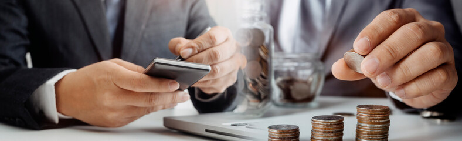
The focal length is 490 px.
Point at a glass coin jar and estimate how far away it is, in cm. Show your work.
Position in the image: (296, 79)
Edges: (291, 106), (302, 53)
Span in the image = sqrt((302 - 291)^2 + (106 - 53)^2) = 54 px
Real span ≈ 7.9 cm
Depth = focal length * real span / span in the image = 490 * 7.9 / 54 = 71.7 cm
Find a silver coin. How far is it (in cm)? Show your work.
Position in the image: (328, 118)
Edges: (312, 119), (343, 118)
Span in the image = sqrt((343 - 312)^2 + (119 - 118)^2) = 31 px
Real span ≈ 2.6 cm
Depth = focal length * real span / span in the image = 490 * 2.6 / 31 = 41.1 cm
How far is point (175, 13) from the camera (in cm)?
73.6
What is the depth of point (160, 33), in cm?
67.7
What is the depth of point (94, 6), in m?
0.687
